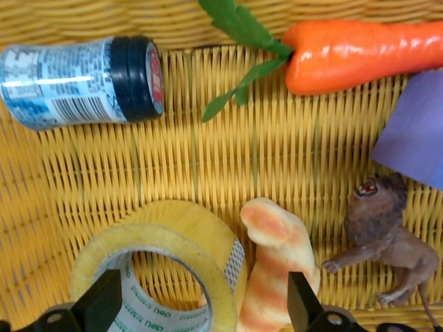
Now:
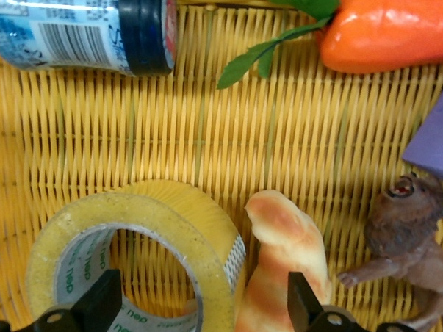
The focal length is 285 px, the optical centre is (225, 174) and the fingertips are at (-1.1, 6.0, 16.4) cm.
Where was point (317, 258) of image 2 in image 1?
[303, 252]
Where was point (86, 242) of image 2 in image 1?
[113, 262]
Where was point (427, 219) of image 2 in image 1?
[391, 211]
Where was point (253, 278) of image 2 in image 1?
[253, 272]
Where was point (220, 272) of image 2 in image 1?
[221, 277]
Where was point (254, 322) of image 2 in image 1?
[257, 308]
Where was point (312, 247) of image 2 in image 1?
[298, 243]
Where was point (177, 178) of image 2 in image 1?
[180, 197]
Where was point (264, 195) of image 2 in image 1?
[254, 204]
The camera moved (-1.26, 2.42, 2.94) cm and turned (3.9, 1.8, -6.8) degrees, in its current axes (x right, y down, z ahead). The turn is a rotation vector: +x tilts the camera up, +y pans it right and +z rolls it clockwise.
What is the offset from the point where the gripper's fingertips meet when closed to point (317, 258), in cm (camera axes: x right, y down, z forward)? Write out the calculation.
In image 1: (303, 252)
Lens distortion: small
Without the rotation = (303, 252) rotated by (-3.9, -1.8, 6.8) degrees = (284, 281)
Disparity in x = 284 - 317 = -33 px
Pixels from centre = 284 - 225 = 59 px
Depth = (focal length · move right - pixels from centre · move ahead) / disparity = (285 · (-1.26) - 59 · 2.94) / (-33) = (-359.1 - 173.46) / (-33) = -532.56 / (-33) = 16.1 cm
Right of the camera = (x - centre x) · depth / focal length = (317 - 225) · 16.1 / 285 = 5.2 cm
Down from the camera = (y - centre y) · depth / focal length = (258 - 174) · 16.1 / 285 = 4.7 cm
From the fingertips = (right, down, depth) - fingertips = (5.2, 4.7, 16.1) - (-1.1, 6.0, 16.4) = (6.3, -1.3, -0.3) cm
If I closed now, would that point be between the fingertips? no
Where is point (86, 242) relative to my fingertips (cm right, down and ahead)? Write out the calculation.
In image 1: (113, 262)
Lens distortion: small
Without the rotation = (113, 262) rotated by (-3.9, -1.8, 6.8) degrees = (89, 270)
Disparity in y = 270 - 242 = 28 px
Pixels from centre = 270 - 174 = 96 px
Depth = (focal length · move down - pixels from centre · move ahead) / disparity = (285 · 2.42 - 96 · 2.94) / 28 = (689.7 - 282.24) / 28 = 407.46 / 28 = 14.6 cm
Right of the camera = (x - centre x) · depth / focal length = (86 - 225) · 14.6 / 285 = -7.1 cm
Down from the camera = (y - centre y) · depth / focal length = (242 - 174) · 14.6 / 285 = 3.5 cm
From the fingertips = (right, down, depth) - fingertips = (-7.1, 3.5, 14.6) - (-1.1, 6.0, 16.4) = (-6.0, -2.5, -1.8) cm
If I closed now, would that point be between the fingertips? no
